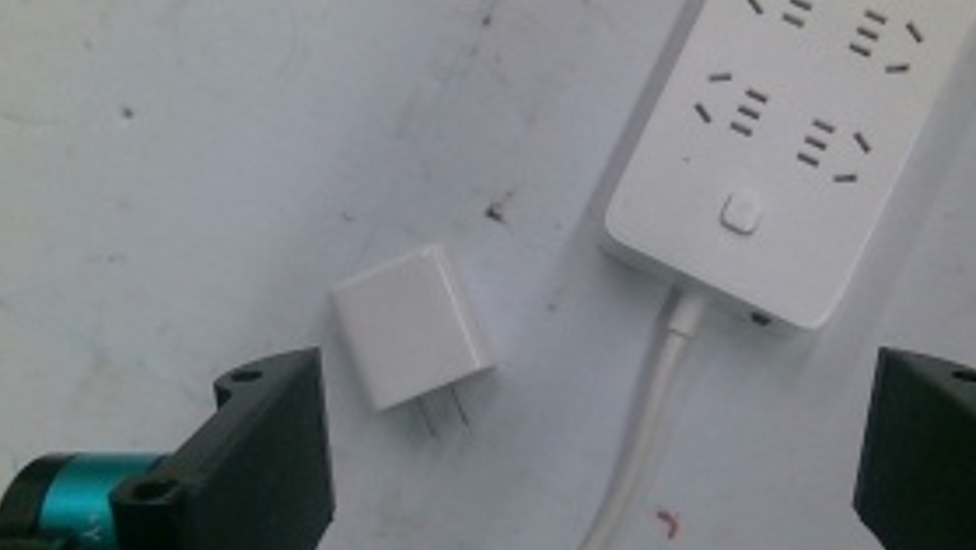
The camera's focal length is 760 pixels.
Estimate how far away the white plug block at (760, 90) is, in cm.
25.9
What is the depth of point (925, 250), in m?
0.285
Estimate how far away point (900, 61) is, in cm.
26.0
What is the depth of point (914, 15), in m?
0.260
